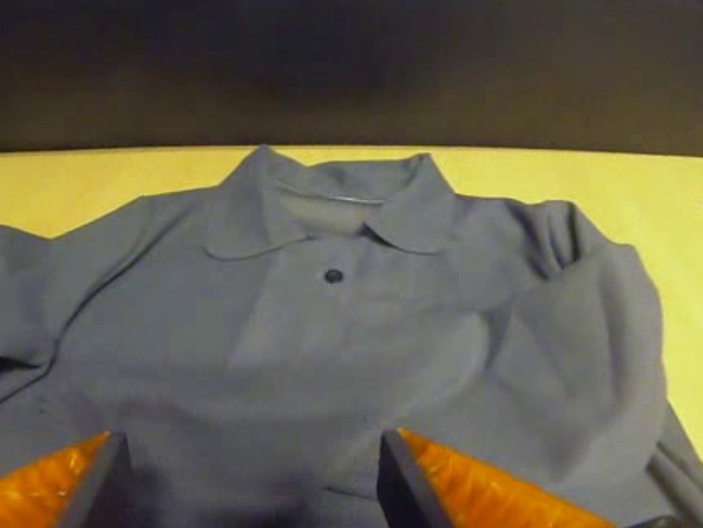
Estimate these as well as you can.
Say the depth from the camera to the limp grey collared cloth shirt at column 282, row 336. 0.340 m from the camera.
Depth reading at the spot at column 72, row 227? Its depth is about 0.429 m.
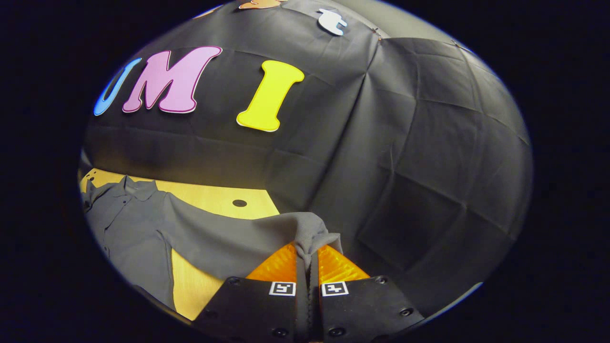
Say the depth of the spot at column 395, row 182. 0.465 m from the camera.
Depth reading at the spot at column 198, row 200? Its depth is about 0.436 m.
